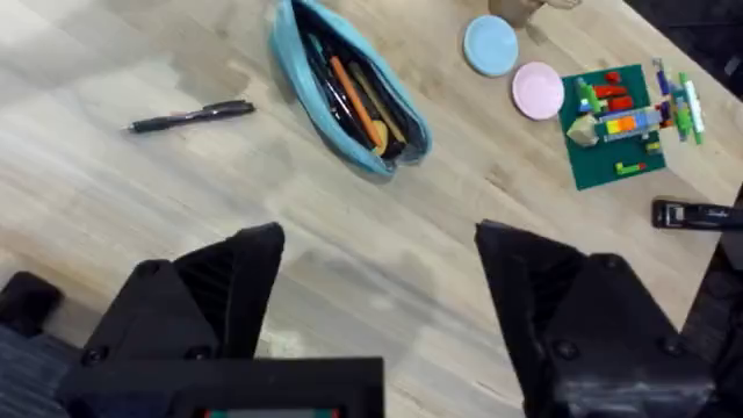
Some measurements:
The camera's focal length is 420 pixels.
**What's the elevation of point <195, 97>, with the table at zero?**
It's 0 millimetres up.

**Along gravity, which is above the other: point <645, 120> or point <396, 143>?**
It's point <645, 120>.

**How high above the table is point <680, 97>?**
It's 100 millimetres up.

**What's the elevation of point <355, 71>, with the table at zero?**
It's 33 millimetres up.

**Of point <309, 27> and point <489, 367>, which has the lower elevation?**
Point <489, 367> is lower.

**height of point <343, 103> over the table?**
Its height is 36 millimetres.

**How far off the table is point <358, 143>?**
Its height is 36 millimetres.

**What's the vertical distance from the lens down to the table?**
The camera is at 509 millimetres.

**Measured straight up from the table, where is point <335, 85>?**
Its height is 36 millimetres.

